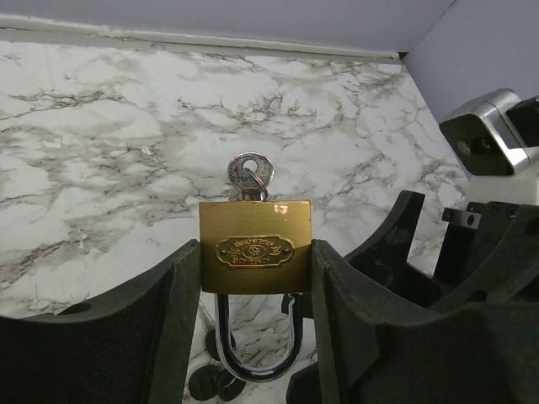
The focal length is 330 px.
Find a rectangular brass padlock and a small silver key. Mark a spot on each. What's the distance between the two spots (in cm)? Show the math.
Rectangular brass padlock: at (255, 244), depth ≈ 13.6 cm
Small silver key: at (250, 175), depth ≈ 14.3 cm
Difference in the image plane ≈ 2.9 cm
Depth difference = 14.3 − 13.6 = 0.7 cm
Distance = √(difference in the image plane² + depth difference²) = √(2.9² + 0.7²) = 3.0 cm
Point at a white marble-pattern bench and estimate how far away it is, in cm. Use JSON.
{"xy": [102, 126], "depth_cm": 34.5}
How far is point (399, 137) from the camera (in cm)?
54.0
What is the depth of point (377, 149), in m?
0.51
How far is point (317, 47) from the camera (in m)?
0.55
